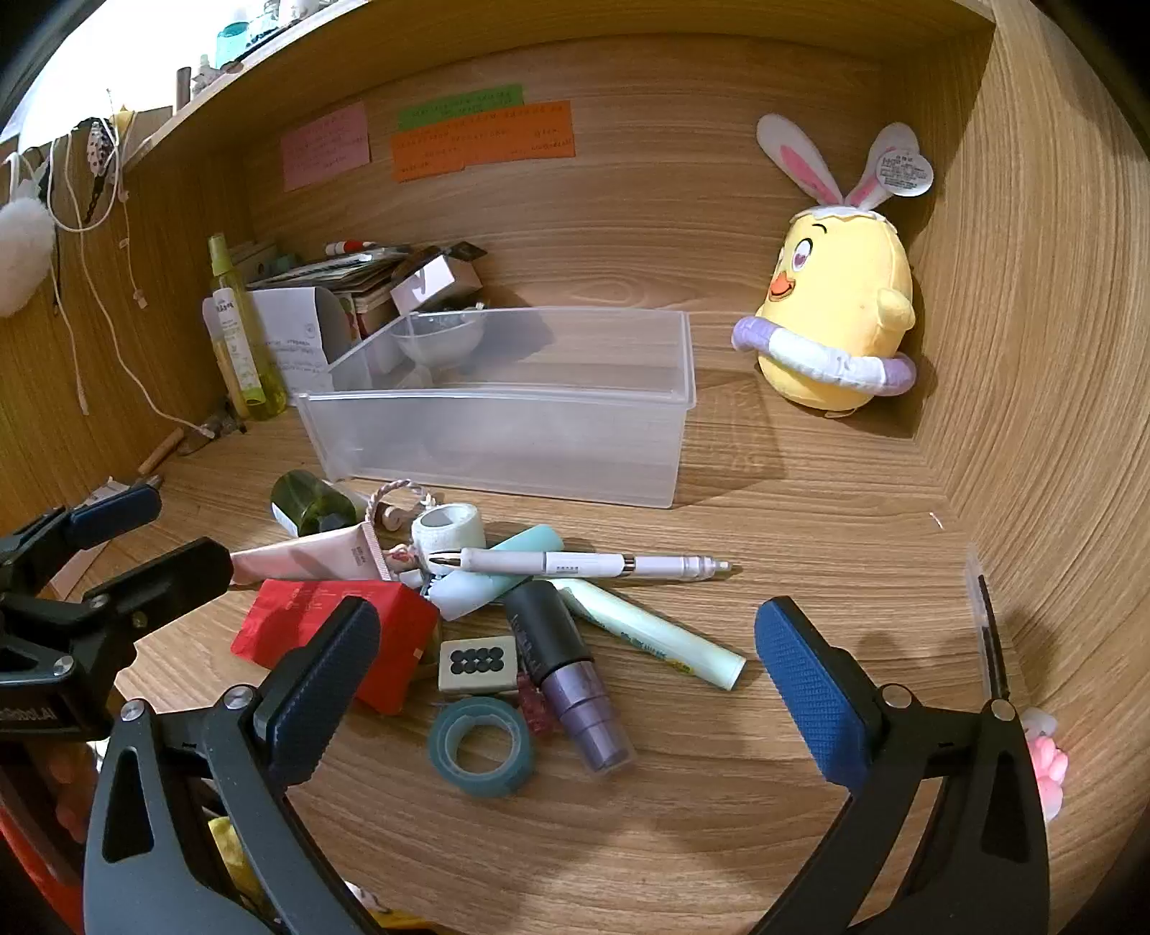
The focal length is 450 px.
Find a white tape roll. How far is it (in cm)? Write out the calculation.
Position in the image: (446, 528)
Edge pixels: (413, 532), (482, 523)
Apparent size = √((482 − 413)² + (532 − 523)²) = 70 px
Actual size ≈ 3.7 cm
Distance from the camera = focal length × actual size / apparent size = 450 × 3.7 / 70 = 23.8 cm
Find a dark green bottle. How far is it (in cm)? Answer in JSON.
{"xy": [312, 499], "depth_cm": 23.2}
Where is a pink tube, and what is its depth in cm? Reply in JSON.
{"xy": [310, 557], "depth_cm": 20.6}
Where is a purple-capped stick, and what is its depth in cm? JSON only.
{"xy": [575, 682], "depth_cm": 15.6}
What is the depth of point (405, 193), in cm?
41.0
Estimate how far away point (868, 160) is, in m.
0.25
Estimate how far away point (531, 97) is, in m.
0.32
